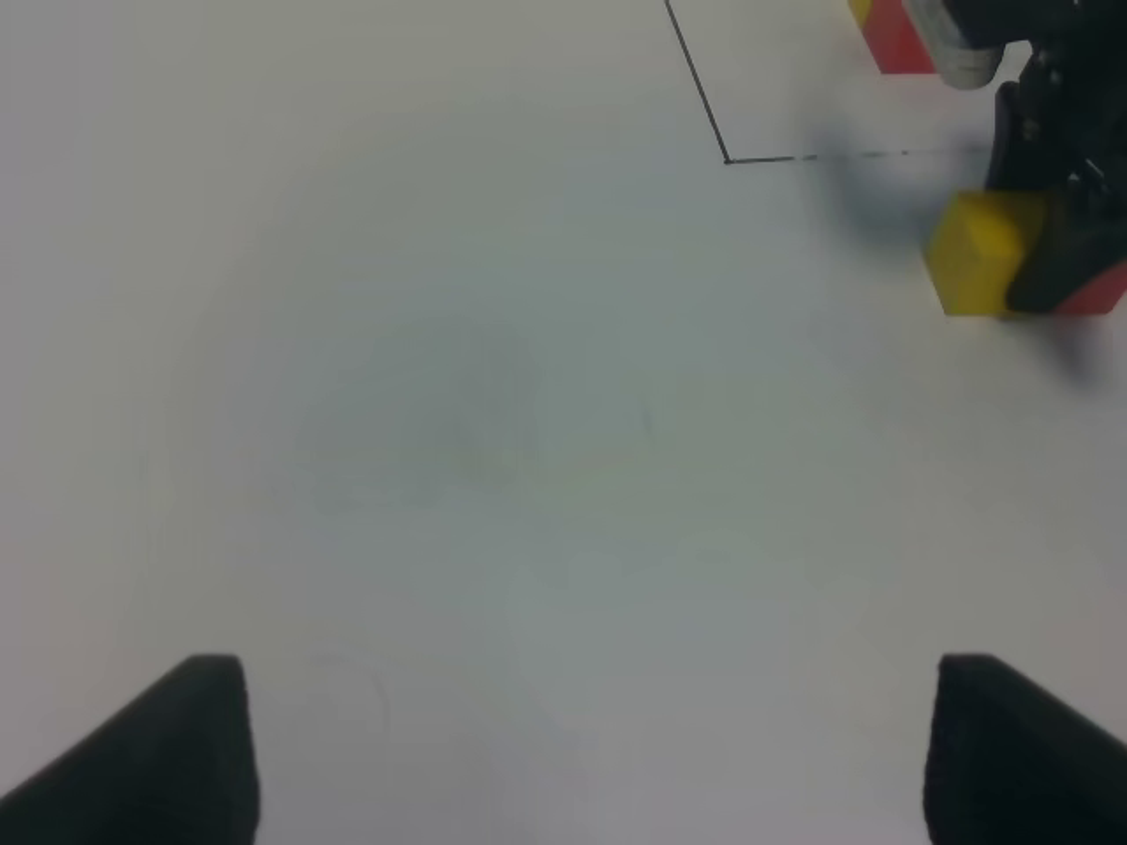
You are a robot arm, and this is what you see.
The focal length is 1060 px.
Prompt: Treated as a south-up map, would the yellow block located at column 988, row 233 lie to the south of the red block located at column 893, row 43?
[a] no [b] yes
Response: a

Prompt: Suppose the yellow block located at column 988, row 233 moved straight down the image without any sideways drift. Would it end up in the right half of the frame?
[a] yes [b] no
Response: a

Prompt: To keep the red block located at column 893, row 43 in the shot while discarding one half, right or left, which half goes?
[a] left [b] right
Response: a

